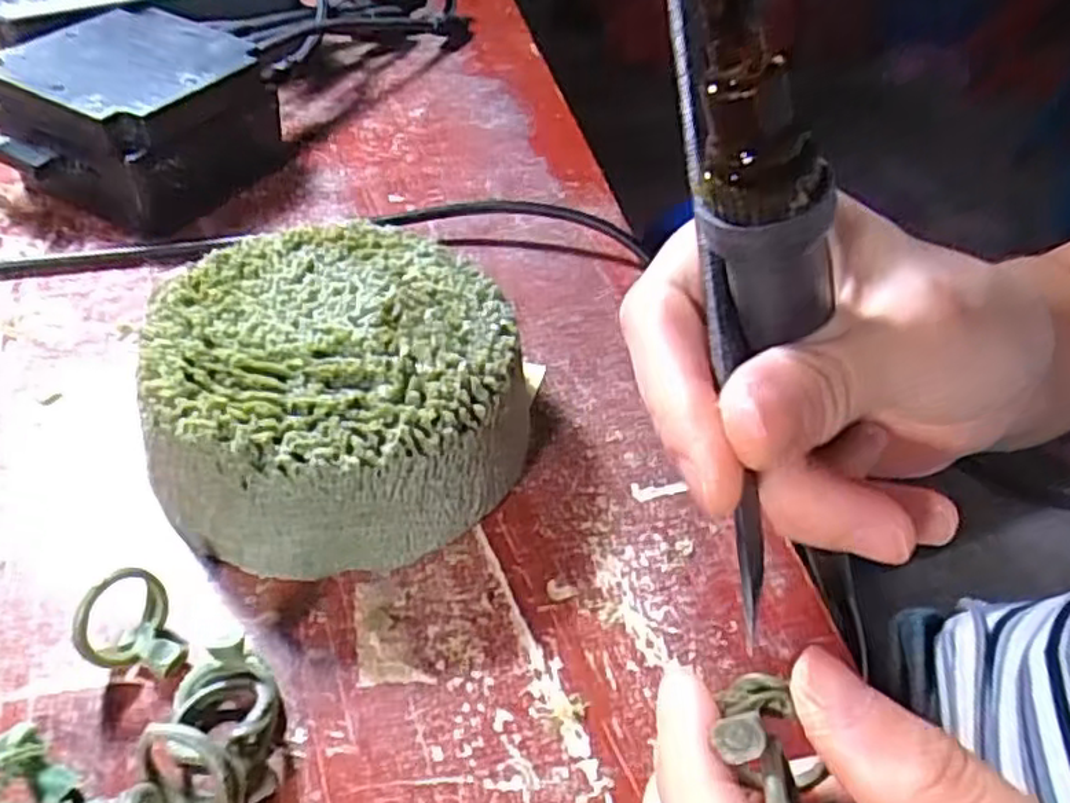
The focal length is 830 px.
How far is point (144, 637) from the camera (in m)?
0.192
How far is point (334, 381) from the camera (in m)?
0.216
